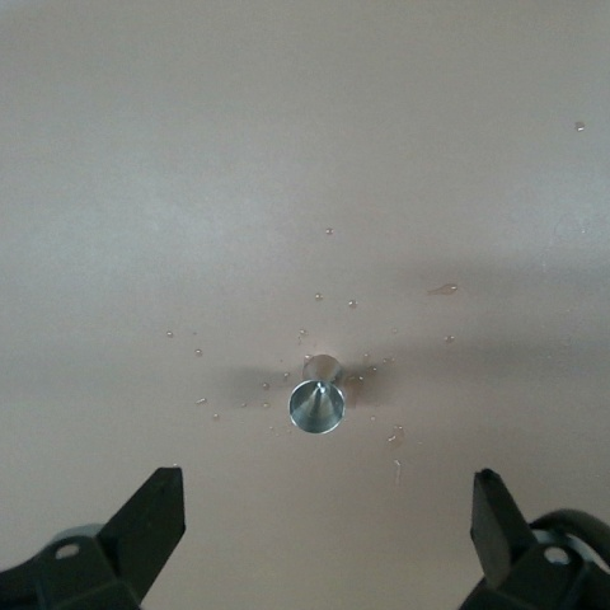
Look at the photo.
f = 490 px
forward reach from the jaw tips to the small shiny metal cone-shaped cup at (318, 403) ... 27 centimetres
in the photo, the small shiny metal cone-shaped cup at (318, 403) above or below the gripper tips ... Above
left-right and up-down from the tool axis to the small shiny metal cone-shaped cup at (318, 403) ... Left 3 centimetres, down 4 centimetres
